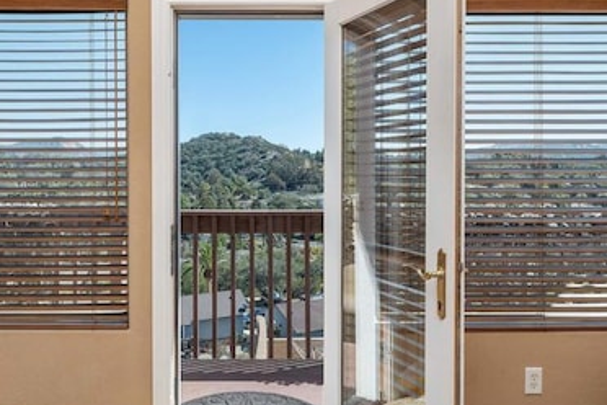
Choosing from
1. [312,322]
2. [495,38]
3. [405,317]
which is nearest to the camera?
[405,317]

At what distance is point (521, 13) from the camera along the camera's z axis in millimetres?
2701

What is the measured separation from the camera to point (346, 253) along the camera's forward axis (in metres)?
2.61

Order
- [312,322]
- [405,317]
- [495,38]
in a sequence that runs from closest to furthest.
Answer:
[405,317], [495,38], [312,322]

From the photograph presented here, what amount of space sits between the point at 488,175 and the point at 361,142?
0.63m

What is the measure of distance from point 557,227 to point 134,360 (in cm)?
199

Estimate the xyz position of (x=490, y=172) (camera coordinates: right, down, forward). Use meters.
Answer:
(0.83, -0.13, 2.72)

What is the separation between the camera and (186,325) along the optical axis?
4.00m

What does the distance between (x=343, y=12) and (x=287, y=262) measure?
189 centimetres

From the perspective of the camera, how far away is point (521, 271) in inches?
108

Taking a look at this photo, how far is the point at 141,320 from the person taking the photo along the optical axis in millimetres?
2621

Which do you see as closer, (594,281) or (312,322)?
(594,281)

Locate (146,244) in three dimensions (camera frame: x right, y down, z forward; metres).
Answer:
(-0.71, 0.19, 2.61)

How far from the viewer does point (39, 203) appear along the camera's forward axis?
2.59m

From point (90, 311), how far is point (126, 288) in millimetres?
194

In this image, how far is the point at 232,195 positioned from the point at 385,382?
223 centimetres

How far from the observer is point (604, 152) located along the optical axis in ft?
9.02

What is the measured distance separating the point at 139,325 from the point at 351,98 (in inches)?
54.1

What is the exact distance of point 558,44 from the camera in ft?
8.97

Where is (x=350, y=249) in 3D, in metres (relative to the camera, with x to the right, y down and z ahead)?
(0.20, 0.20, 2.59)

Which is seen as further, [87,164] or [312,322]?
[312,322]

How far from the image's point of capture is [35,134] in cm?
259

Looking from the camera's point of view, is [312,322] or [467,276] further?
[312,322]
